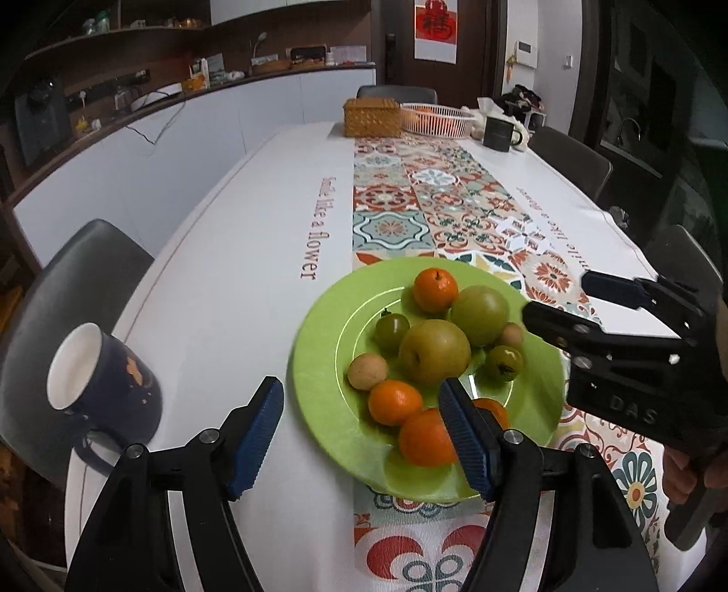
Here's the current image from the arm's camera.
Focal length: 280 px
Question: Please tell me the depth of the orange @ (x=428, y=437) as seen from the camera. In cm, please. Return JSON.
Answer: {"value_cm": 13.9}

Question: How far are the orange @ (x=428, y=437) and point (x=171, y=130) from each other? In cm, please. Return JSON.
Answer: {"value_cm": 133.5}

Question: Please verify whether the lens is less than 31 cm from point (x=519, y=365). Return JSON.
Answer: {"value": true}

